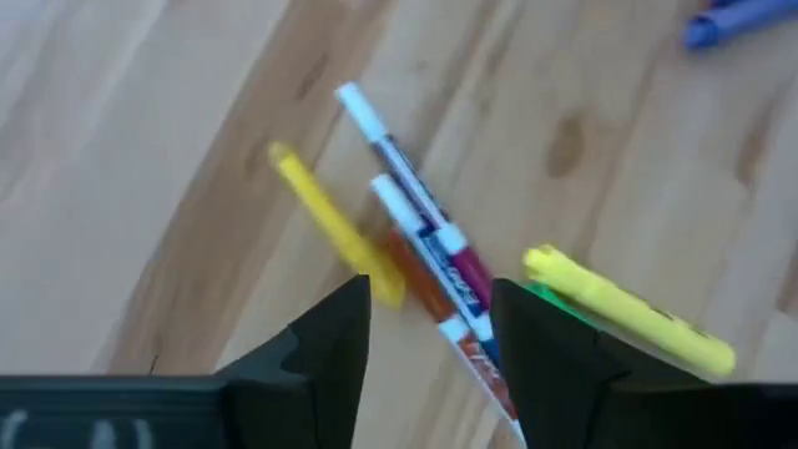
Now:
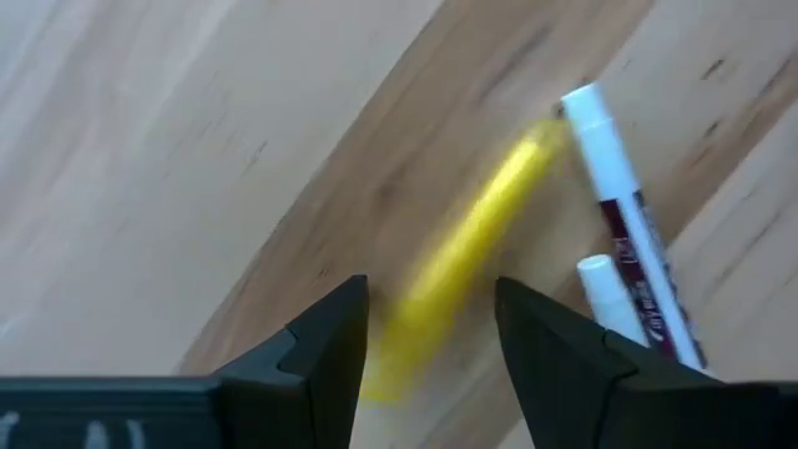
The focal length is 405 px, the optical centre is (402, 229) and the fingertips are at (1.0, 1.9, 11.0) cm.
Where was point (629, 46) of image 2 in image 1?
[369, 61]
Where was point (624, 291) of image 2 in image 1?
[401, 197]
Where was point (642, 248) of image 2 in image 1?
[404, 173]
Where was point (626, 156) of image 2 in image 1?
[376, 115]
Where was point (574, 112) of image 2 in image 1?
[344, 97]
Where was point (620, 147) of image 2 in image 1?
[372, 111]
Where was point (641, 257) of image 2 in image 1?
[402, 174]
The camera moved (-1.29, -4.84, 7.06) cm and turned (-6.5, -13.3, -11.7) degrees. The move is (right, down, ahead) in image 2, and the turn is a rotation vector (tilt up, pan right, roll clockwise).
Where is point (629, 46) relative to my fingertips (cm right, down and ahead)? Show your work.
In image 1: (369, 61)
Lens distortion: small
Corrected for the turn = (369, 61) rotated by (6.5, 13.3, 11.7) degrees = (506, 7)
Shift in x = 506 - 629 = -123 px
Pixels from centre = 506 - 402 = 104 px
Depth = (focal length * move right - pixels from centre * move ahead) / shift = (405 * (-1.29) - 104 * 7.06) / (-123) = (-522.45 - 734.24) / (-123) = -1256.69 / (-123) = 10.2 cm
Right of the camera = (x - centre x) * depth / focal length = (629 - 402) * 10.2 / 405 = 5.7 cm
Down from the camera = (y - centre y) * depth / focal length = (46 - 229) * 10.2 / 405 = -4.6 cm
From the fingertips = (right, down, depth) - fingertips = (5.7, -4.6, 10.2) - (1.0, 1.9, 11.0) = (4.7, -6.5, -0.8) cm
Between the fingers? no
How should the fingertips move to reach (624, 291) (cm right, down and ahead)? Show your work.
In image 1: (401, 197)
Lens distortion: small
Corrected for the turn = (401, 197) rotated by (6.5, 13.3, 11.7) degrees = (509, 159)
Shift in y = 159 - 291 = -132 px
Pixels from centre = 159 - 229 = -70 px
Depth = (focal length * move down - pixels from centre * move ahead) / shift = (405 * (-4.84) - (-70) * 7.06) / (-132) = (-1960.2 - (-494.2)) / (-132) = -1466 / (-132) = 11.1 cm
Right of the camera = (x - centre x) * depth / focal length = (624 - 402) * 11.1 / 405 = 6.1 cm
Down from the camera = (y - centre y) * depth / focal length = (291 - 229) * 11.1 / 405 = 1.7 cm
From the fingertips = (right, down, depth) - fingertips = (6.1, 1.7, 11.1) - (1.0, 1.9, 11.0) = (5.1, -0.2, 0.1) cm
Between the fingers? no
